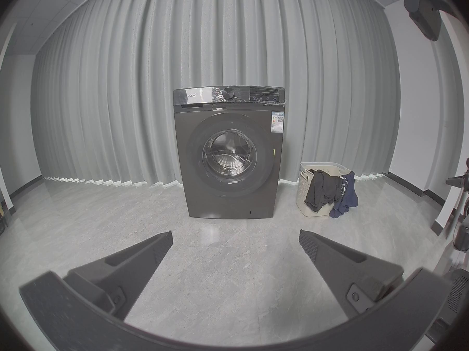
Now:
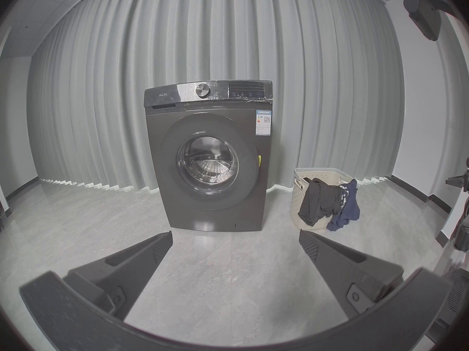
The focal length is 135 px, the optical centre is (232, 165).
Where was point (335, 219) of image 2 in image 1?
[336, 206]
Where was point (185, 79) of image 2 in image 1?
[200, 80]
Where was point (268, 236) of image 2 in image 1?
[279, 222]
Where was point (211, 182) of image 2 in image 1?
[231, 173]
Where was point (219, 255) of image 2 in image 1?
[238, 239]
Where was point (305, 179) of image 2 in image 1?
[310, 170]
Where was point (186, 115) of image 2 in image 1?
[212, 114]
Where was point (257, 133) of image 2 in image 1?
[272, 131]
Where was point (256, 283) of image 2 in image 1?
[273, 261]
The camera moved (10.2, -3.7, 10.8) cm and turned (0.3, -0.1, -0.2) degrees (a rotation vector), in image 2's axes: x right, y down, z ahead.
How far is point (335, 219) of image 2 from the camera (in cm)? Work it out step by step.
Same point in image 1: (336, 206)
Lens distortion: too large to triangulate
Estimated depth ≈ 66.7 cm
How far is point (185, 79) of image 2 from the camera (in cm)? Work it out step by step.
Same point in image 1: (200, 80)
Lens distortion: too large to triangulate
Estimated depth ≈ 96.9 cm
